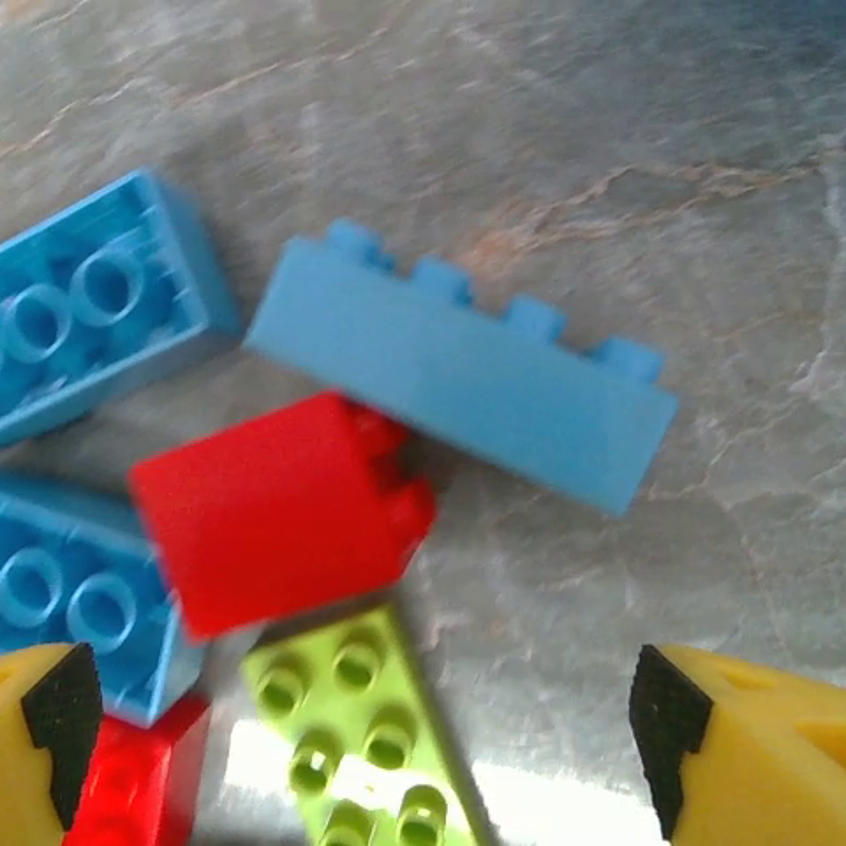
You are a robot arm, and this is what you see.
> To check whether a tray fits between them, you run a ruler from the red lego brick at (281, 515) toward the blue brick at (571, 422). Which way in the picture does it point, right or left?
right
> Is it untrue that the blue brick at (571, 422) is not left of the lime green studded brick at (376, 779)?
no
> If an object sitting exactly at the photo's centre swapped places with the red lego brick at (281, 515), which way would the red lego brick at (281, 515) move, right or left?
right
